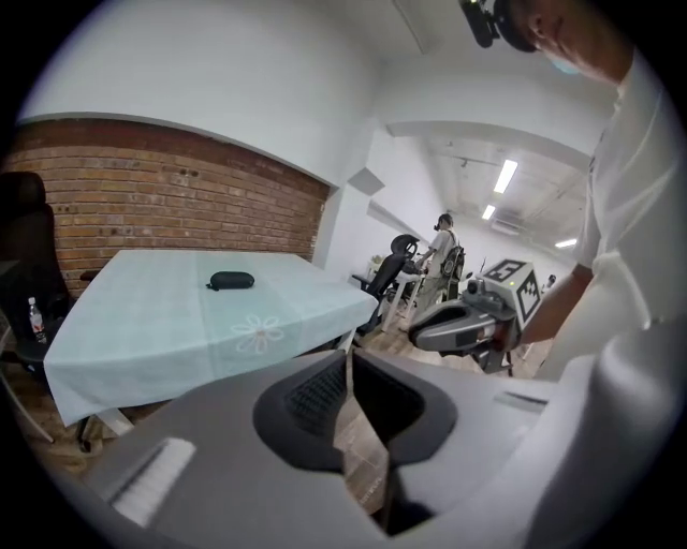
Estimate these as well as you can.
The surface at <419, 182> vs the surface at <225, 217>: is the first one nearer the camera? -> no
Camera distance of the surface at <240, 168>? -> Depth: 82 centimeters.
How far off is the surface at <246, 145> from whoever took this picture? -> It's 70 centimeters away.
